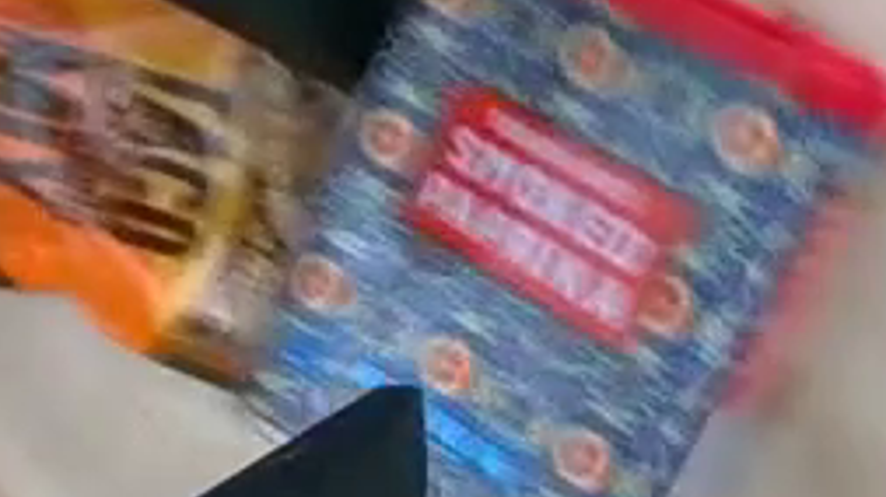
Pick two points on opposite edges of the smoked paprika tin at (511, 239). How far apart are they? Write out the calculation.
True span ≈ 6.8 cm
Edges: (337, 148), (768, 373)
Span in pixels = √((768 − 337)² + (373 − 148)²) = 486 px
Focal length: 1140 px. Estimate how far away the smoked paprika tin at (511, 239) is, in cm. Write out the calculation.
Distance = focal length × true span / span in pixels = 1140 × 6.8 / 486 = 16.0 cm
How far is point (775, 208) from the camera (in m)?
0.139
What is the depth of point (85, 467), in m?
0.233
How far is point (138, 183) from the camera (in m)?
0.215
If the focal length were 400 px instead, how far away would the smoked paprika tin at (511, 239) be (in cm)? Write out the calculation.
Distance = focal length × true span / span in pixels = 400 × 6.8 / 486 = 5.6 cm
